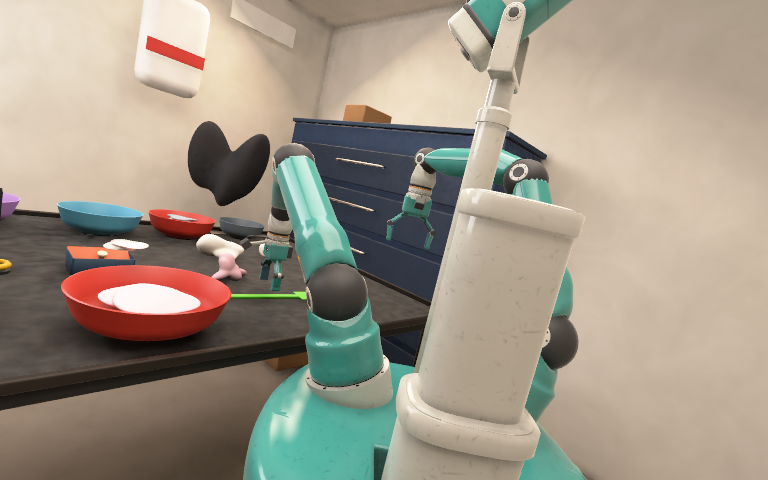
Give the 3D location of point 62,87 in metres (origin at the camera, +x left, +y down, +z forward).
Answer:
(1.998, -0.948, 2.351)

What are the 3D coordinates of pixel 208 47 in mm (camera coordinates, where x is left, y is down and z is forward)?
(1331, -1460, 2867)

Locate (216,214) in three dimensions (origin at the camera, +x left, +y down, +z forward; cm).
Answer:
(143.0, -21.8, 322.9)

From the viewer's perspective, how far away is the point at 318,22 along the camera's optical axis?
3.449m

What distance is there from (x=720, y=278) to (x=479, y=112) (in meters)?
1.680

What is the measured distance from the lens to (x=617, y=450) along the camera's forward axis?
1852mm

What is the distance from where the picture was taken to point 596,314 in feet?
6.395

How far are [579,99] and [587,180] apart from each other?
45.5cm

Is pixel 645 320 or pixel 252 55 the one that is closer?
pixel 645 320

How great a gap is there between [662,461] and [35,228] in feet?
8.917

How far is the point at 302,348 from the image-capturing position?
0.915 metres

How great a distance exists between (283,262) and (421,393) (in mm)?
1258

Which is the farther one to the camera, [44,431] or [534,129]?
[534,129]

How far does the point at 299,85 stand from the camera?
347.2 centimetres

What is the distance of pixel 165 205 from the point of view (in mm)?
2931

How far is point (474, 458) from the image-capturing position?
425 millimetres

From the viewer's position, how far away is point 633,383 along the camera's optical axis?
182.5 centimetres

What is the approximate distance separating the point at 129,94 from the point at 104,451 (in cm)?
226.0

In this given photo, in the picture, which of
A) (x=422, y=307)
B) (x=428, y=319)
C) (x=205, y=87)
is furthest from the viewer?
(x=205, y=87)

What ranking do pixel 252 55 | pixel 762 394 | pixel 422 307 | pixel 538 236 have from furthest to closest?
pixel 252 55 → pixel 762 394 → pixel 422 307 → pixel 538 236

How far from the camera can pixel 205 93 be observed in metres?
2.932

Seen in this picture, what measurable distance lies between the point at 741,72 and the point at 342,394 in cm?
213.8

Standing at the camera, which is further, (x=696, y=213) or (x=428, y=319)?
(x=696, y=213)
